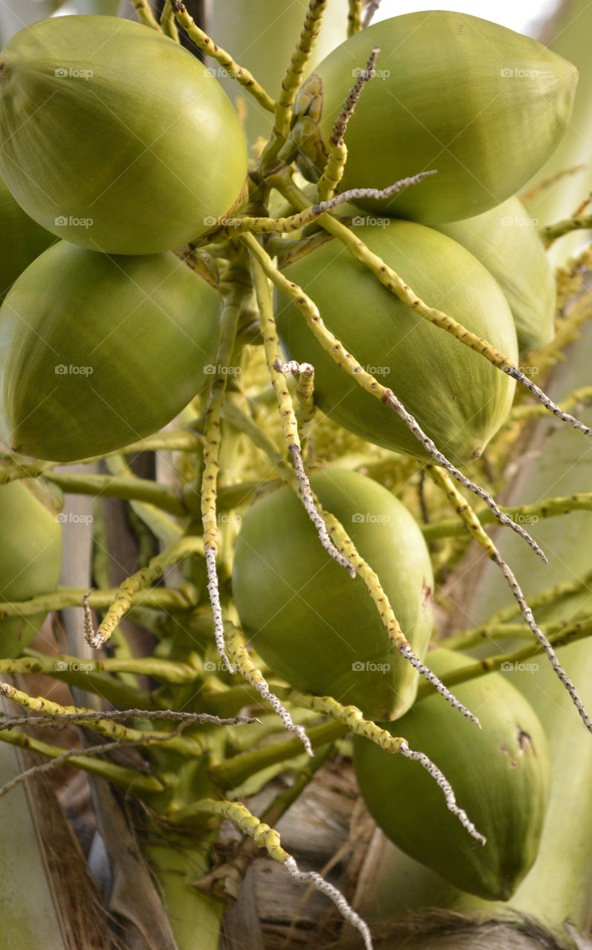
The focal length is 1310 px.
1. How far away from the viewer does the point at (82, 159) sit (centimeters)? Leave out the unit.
98.2
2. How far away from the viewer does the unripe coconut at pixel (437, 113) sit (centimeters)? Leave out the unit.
106.7
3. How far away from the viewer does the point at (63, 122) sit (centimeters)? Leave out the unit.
97.6
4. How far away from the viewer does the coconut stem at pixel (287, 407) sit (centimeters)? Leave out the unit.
99.9
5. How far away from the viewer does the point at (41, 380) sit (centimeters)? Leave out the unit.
107.1
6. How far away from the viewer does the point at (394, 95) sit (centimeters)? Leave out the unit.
107.5
